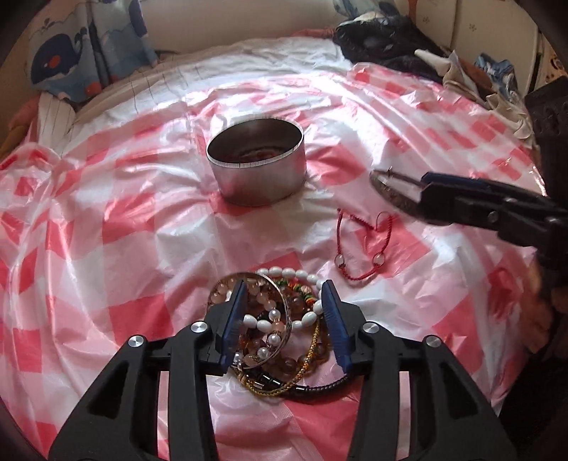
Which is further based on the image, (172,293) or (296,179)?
(296,179)

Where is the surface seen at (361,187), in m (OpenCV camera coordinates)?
(0.081, -0.044, 0.211)

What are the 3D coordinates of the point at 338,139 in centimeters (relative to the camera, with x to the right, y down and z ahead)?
(7.0, -11.4, 25.1)

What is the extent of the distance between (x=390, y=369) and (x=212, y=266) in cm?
13.7

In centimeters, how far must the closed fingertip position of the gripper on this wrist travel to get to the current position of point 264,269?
3.6

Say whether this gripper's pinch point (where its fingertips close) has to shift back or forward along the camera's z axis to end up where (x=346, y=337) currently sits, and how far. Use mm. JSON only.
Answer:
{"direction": "back", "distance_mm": 57}

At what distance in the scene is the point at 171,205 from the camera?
185 millimetres

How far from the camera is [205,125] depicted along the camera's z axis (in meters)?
0.29

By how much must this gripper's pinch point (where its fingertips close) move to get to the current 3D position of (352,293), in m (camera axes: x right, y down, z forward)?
(0.052, 0.012, 0.021)

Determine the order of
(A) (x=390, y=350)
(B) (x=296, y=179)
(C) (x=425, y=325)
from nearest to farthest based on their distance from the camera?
(A) (x=390, y=350) → (C) (x=425, y=325) → (B) (x=296, y=179)

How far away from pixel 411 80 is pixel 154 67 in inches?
35.13

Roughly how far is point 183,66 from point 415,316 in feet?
2.82

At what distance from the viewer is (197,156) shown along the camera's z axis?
23.7 centimetres

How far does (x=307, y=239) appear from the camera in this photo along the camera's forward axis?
18.0 cm

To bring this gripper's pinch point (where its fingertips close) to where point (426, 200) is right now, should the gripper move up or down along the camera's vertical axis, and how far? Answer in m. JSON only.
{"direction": "up", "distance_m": 0.049}

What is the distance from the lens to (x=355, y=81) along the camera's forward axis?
46.4cm

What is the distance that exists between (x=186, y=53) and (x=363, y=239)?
1077 mm

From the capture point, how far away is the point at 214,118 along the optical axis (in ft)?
1.00

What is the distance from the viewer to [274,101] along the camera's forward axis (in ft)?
1.10

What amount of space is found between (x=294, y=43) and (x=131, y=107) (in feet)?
2.35

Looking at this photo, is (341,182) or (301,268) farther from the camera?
(341,182)

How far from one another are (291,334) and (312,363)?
0.02 m

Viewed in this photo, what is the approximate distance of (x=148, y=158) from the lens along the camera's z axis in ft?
0.70

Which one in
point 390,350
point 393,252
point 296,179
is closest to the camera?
point 390,350

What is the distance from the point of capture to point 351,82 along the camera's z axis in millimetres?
384

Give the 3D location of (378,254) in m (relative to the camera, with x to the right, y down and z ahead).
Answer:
(0.080, 0.020, 0.168)

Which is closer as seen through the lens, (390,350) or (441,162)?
(390,350)
